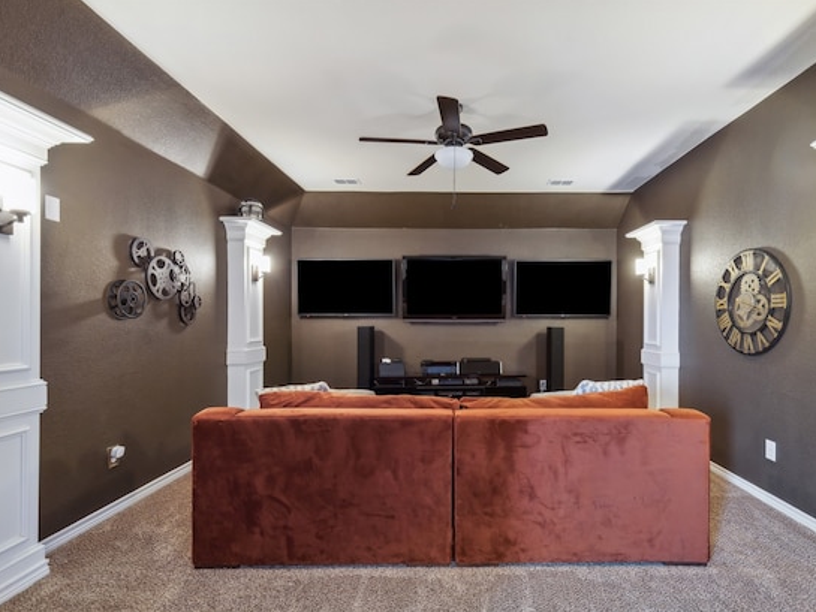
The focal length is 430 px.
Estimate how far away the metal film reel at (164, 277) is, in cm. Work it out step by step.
Edges: (162, 255), (162, 300)
Real size ≈ 33.2 cm
Apparent size = 300 - 255 = 45 px
Depth = focal length × real size / apparent size = 430 × 33.2 / 45 = 317.2 cm
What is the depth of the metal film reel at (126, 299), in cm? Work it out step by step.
Edges: (106, 299), (148, 299)
Real size ≈ 27.3 cm
Apparent size = 148 - 106 = 42 px
Depth = focal length × real size / apparent size = 430 × 27.3 / 42 = 279.5 cm
